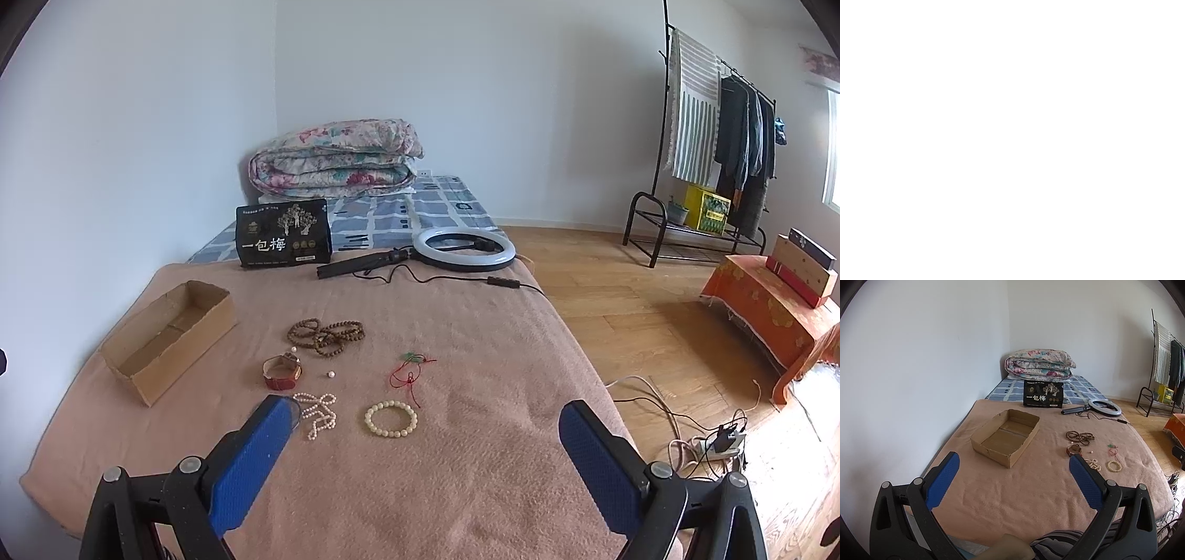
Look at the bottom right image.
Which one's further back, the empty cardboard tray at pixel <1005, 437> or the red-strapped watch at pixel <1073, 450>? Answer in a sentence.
Out of the empty cardboard tray at pixel <1005, 437> and the red-strapped watch at pixel <1073, 450>, the one further from the camera is the empty cardboard tray.
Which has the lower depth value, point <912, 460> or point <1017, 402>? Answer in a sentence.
In the comparison between point <912, 460> and point <1017, 402>, the closer to the camera is point <912, 460>.
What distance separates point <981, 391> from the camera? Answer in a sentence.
From the viewpoint of this photo, point <981, 391> is 89.8 cm away.
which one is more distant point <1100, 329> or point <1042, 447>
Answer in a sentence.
Comparing how far point <1100, 329> and point <1042, 447> are from the camera, the farther is point <1100, 329>.
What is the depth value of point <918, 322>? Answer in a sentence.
The distance between the lens and point <918, 322> is 27.5 cm.
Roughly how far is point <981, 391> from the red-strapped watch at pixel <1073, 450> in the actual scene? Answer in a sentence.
The straight-line distance between point <981, 391> and the red-strapped watch at pixel <1073, 450> is 70.4 cm.
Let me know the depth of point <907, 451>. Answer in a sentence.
Point <907, 451> appears at a camera distance of 31.8 cm.
